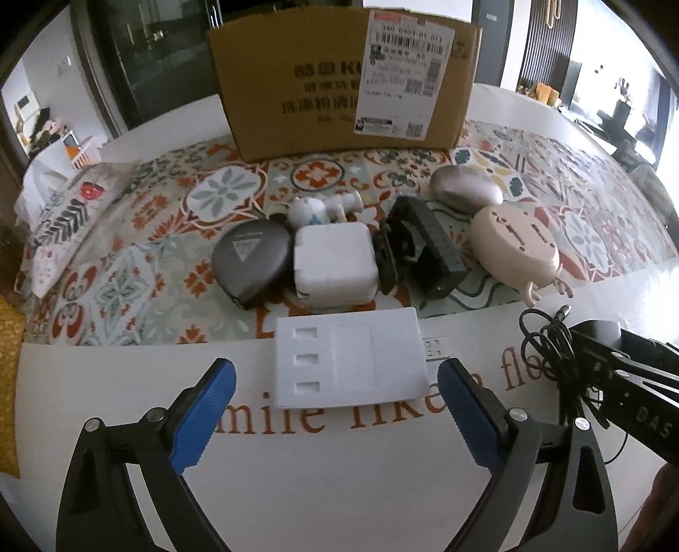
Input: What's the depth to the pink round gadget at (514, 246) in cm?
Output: Approx. 12.7 cm
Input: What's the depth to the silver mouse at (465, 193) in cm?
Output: Approx. 17.2 cm
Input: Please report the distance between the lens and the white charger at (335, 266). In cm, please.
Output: Approx. 13.4 cm
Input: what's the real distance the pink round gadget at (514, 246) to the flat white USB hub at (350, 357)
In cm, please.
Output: Approx. 11.3 cm
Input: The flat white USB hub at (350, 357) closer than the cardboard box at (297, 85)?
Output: Yes
